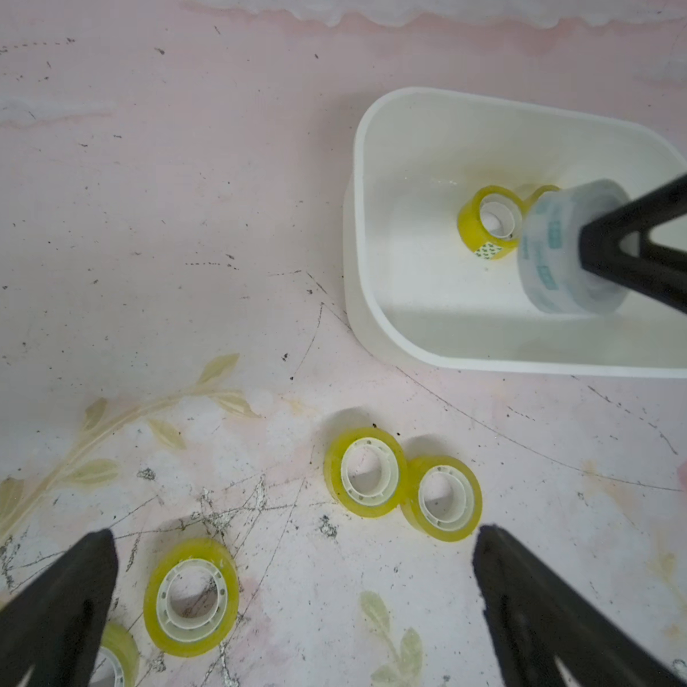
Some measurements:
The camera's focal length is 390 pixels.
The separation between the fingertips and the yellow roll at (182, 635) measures 6 in.
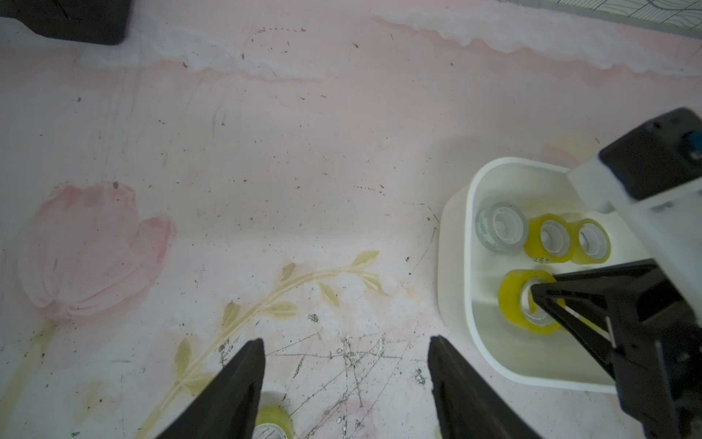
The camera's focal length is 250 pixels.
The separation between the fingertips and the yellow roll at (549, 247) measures 11 in.
